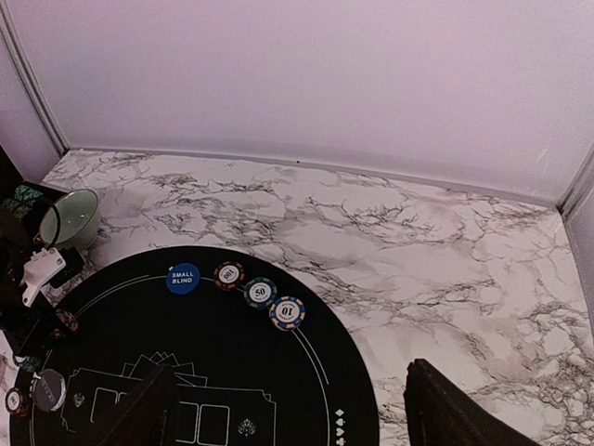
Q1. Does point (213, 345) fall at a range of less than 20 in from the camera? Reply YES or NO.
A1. YES

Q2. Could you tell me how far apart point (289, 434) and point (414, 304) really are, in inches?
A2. 8 in

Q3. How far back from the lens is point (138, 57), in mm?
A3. 488 mm

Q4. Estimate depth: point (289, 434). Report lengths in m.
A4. 0.28 m

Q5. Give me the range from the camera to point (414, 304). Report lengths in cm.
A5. 37 cm

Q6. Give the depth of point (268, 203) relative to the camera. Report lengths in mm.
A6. 501 mm

